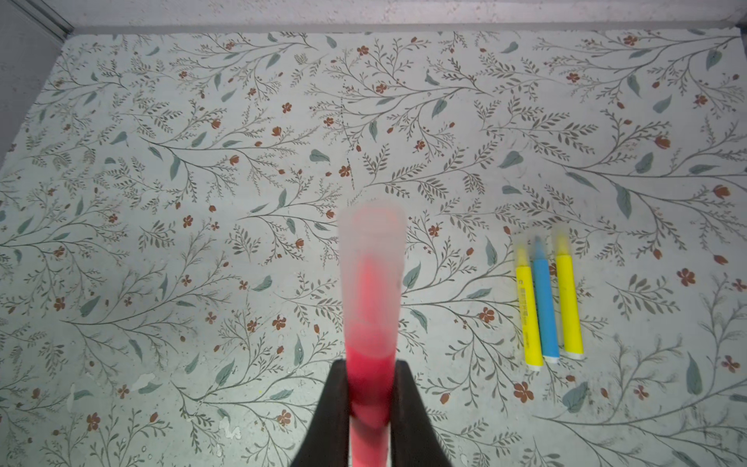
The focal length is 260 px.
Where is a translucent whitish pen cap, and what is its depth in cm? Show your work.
Location: (561, 230)
Endpoints: (560, 223), (563, 254)
Apparent size = sqrt((563 - 560)**2 + (254 - 223)**2) = 31 px
Actual size ~ 3.3 cm
Distance = focal length * actual size / apparent size = 260 * 3.3 / 31 = 27.7 cm
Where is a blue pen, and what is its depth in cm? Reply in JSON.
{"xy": [540, 266], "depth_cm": 28.5}
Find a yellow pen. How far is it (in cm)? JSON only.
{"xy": [564, 260], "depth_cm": 28.4}
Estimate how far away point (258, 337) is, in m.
0.319
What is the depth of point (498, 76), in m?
0.367
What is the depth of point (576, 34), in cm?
36.7
